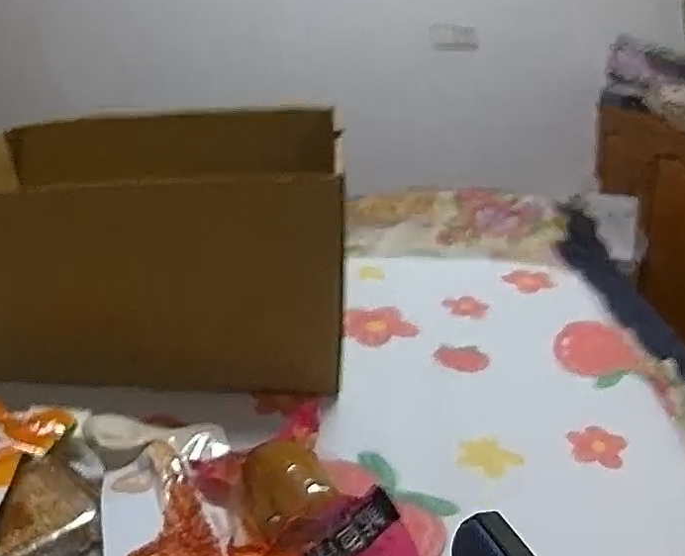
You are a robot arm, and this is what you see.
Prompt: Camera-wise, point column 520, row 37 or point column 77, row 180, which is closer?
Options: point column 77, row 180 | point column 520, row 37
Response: point column 77, row 180

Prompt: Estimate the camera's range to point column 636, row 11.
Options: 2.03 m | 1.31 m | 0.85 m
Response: 2.03 m

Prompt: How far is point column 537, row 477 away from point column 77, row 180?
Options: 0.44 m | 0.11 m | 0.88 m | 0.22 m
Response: 0.44 m

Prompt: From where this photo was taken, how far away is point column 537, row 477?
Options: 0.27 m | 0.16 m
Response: 0.27 m

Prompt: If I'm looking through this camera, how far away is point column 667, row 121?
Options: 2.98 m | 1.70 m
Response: 1.70 m

